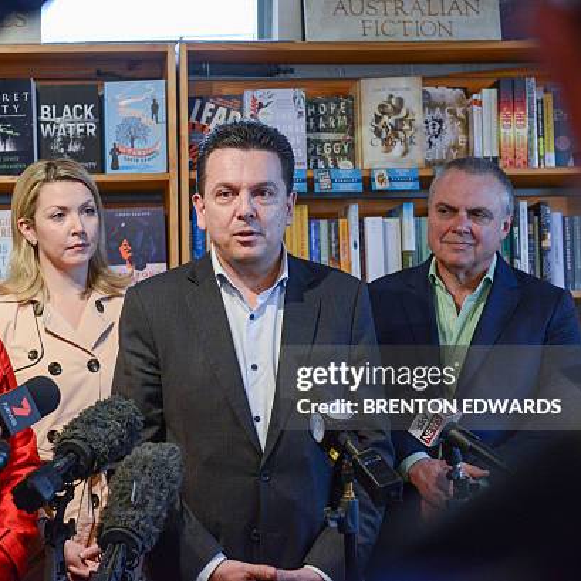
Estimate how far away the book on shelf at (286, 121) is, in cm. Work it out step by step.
Edge pixels: (295, 89), (295, 169)
Real size ≈ 24.8 cm
Size in the image = 169 − 89 = 80 px
Focal length ≈ 990 px
Depth = focal length × real size / size in the image = 990 × 24.8 / 80 = 306.9 cm
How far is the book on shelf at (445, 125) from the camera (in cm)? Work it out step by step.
Edge pixels: (445, 87), (446, 162)
Real size ≈ 23.4 cm
Size in the image = √((446 − 445)² + (162 − 87)²) = 75 px
Depth = focal length × real size / size in the image = 990 × 23.4 / 75 = 308.9 cm
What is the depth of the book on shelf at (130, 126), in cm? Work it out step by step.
Edge pixels: (134, 80), (134, 173)
Real size ≈ 28.3 cm
Size in the image = 173 − 80 = 93 px
Depth = focal length × real size / size in the image = 990 × 28.3 / 93 = 301.3 cm
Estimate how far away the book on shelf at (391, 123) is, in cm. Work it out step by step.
Edge pixels: (391, 77), (391, 167)
Real size ≈ 28.0 cm
Size in the image = 167 − 77 = 90 px
Depth = focal length × real size / size in the image = 990 × 28.0 / 90 = 308.0 cm
